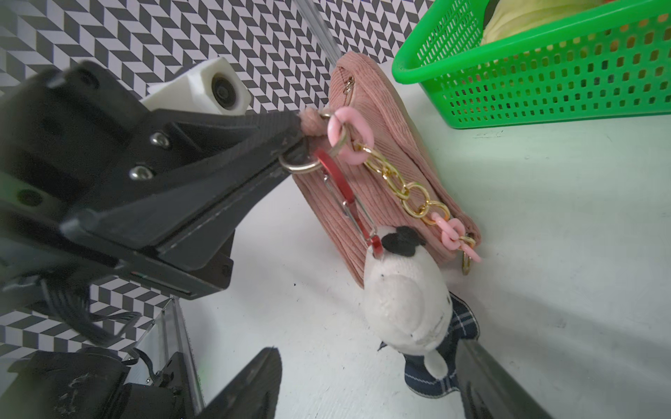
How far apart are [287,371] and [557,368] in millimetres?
219

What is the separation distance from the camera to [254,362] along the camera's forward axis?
8.4 cm

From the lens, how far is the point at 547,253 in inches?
6.53

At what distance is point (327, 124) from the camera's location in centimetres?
11.0

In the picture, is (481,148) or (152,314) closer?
(481,148)

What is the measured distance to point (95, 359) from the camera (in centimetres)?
24.8

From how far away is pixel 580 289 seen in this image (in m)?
0.146

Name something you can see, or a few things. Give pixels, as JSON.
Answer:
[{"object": "decoration", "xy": [403, 301]}, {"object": "pink corduroy bag", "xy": [384, 174]}, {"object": "red clasp", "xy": [341, 189]}]

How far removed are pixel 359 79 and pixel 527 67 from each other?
13.6 cm

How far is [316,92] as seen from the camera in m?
0.684

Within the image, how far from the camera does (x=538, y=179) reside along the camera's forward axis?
198 mm

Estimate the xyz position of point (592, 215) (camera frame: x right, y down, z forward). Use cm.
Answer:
(17.2, 0.0, 16.3)

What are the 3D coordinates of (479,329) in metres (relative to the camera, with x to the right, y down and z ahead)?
(0.094, 0.074, 0.165)

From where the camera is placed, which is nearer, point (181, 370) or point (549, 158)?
point (549, 158)

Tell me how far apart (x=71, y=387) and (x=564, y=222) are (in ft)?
1.477

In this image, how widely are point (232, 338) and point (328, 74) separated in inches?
26.48

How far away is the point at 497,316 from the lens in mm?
163

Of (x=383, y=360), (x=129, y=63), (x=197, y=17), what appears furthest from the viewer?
(x=197, y=17)
